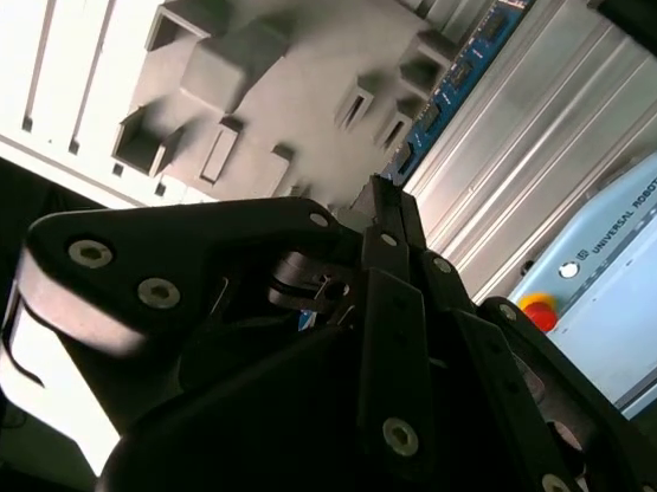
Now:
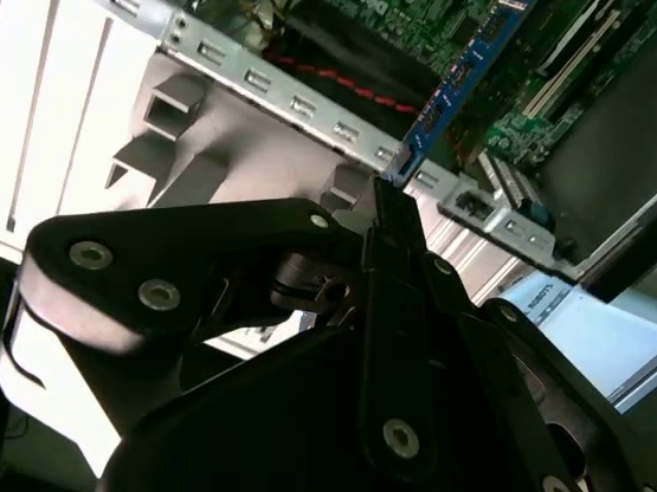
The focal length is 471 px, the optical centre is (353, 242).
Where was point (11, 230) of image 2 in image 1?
[27, 129]
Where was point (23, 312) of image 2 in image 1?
on the gripper
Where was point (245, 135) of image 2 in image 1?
out of view
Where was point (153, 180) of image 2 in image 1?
[207, 35]
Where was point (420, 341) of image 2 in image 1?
on the gripper
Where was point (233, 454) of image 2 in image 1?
on the gripper
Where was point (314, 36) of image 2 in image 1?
out of view
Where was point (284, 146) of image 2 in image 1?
[358, 5]
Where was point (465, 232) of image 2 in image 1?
[558, 121]
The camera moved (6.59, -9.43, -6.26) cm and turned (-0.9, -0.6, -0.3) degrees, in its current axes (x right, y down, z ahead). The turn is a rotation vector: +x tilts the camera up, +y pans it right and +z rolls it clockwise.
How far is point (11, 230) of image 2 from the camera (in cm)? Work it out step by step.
Same point in image 1: (27, 129)
Lens distortion: small
Corrected for the turn = (27, 129) rotated by (0.9, 0.6, 0.3) degrees = (34, 120)
Disparity in y = 120 - 230 = -110 px
Pixels from centre = 120 - 242 = -122 px
Depth = (focal length * move down - pixels from centre * move ahead) / disparity = (471 * (-9.43) - (-122) * (-6.26)) / (-110) = (-4441.53 - 763.72) / (-110) = -5205.25 / (-110) = 47.3 cm
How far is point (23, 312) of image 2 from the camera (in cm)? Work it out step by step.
Same point in image 1: it moves with the camera, so can't triangulate
Depth ≈ 7.5 cm
